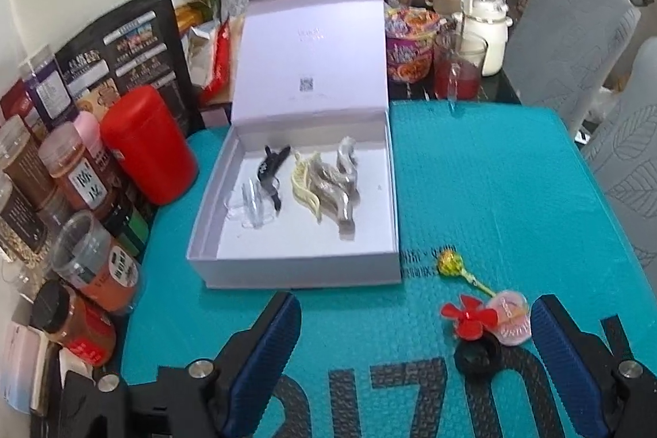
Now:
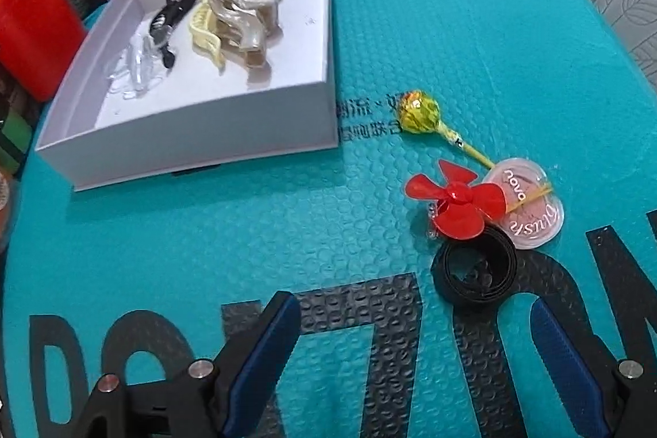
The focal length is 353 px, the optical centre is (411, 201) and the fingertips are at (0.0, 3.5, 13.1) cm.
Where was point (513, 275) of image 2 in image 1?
[501, 359]
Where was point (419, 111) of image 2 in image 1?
[450, 263]
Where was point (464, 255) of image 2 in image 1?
[472, 347]
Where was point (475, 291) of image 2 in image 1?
[478, 367]
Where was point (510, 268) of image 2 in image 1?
[499, 356]
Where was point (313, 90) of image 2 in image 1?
[390, 255]
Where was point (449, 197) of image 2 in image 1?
[465, 316]
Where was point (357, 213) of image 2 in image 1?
[412, 322]
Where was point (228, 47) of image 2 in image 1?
[323, 205]
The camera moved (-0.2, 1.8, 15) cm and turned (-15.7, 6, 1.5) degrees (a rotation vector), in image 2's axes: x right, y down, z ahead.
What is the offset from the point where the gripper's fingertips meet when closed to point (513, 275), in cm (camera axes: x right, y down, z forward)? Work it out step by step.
Same point in image 1: (501, 359)
Lens distortion: too large to triangulate
Depth by eye: about 16.7 cm
Right of the camera: about 5.0 cm
Down from the camera: about 3.6 cm
From the fingertips = (right, down, depth) - fingertips = (5.0, 3.6, 16.7) - (0.0, 3.5, 13.1) = (5.0, 0.1, 3.6) cm
Between the fingers? no
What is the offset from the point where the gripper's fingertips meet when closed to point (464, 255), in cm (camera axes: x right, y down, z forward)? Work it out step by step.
Same point in image 1: (472, 347)
Lens distortion: too large to triangulate
Depth by eye: about 19.3 cm
Right of the camera = (x - centre x) * depth / focal length = (464 - 411) * 19.3 / 353 = 2.9 cm
Down from the camera = (y - centre y) * depth / focal length = (255 - 201) * 19.3 / 353 = 3.0 cm
From the fingertips = (right, down, depth) - fingertips = (2.9, 3.0, 19.3) - (0.0, 3.5, 13.1) = (2.9, -0.5, 6.2) cm
Between the fingers? no
